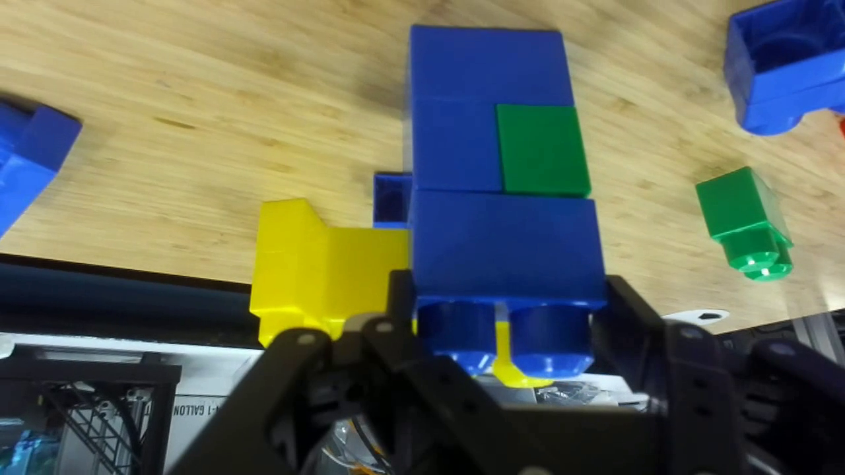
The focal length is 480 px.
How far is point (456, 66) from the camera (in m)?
0.19
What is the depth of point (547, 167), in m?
0.17
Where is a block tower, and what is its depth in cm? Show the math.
Pixel: (503, 223)
Edge pixels: (408, 212), (590, 187)
Apparent span = sqrt((590 - 408)^2 + (212 - 187)^2) = 184 px
True span ≈ 6.4 cm
Distance from the camera = focal length * true span / apparent span = 480 * 6.4 / 184 = 16.7 cm
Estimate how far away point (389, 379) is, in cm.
10.5
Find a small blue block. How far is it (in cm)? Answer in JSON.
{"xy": [391, 183], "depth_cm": 29.0}
